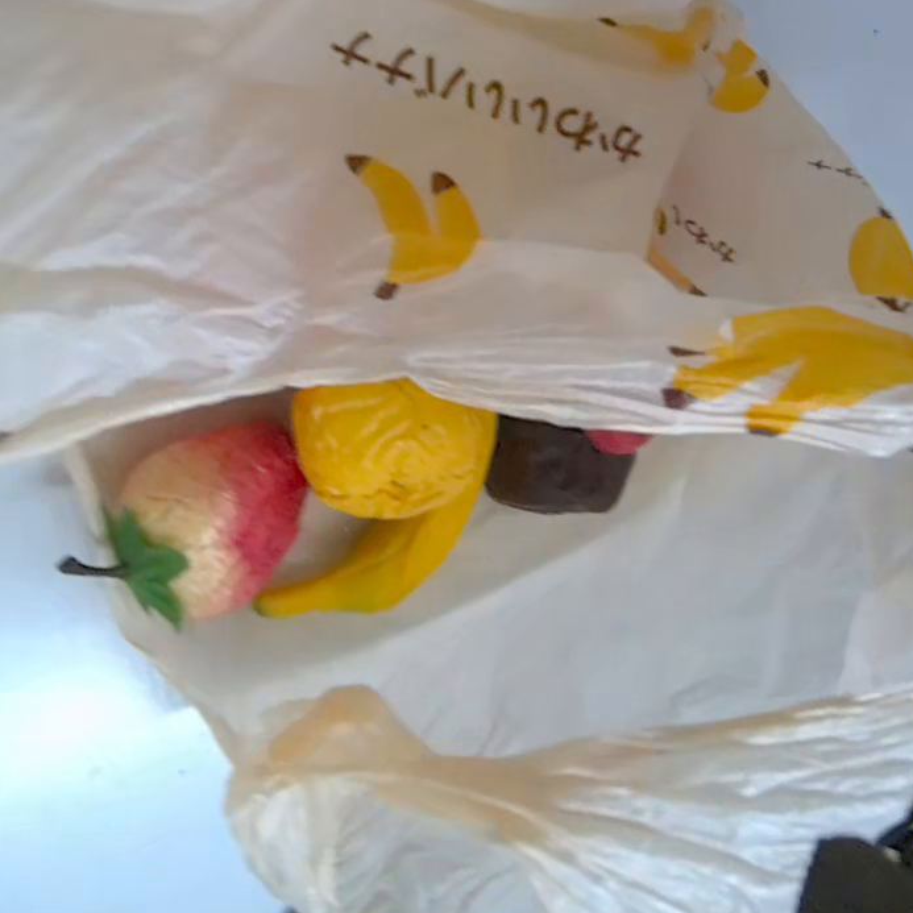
Tell me the width of the strawberry in the real world.
Around 2.0 inches
Which is closer to the camera if you compare the round yellow-orange fruit and the banana?
The round yellow-orange fruit
At what distance from the camera does the strawberry appear?
Around 10.0 inches
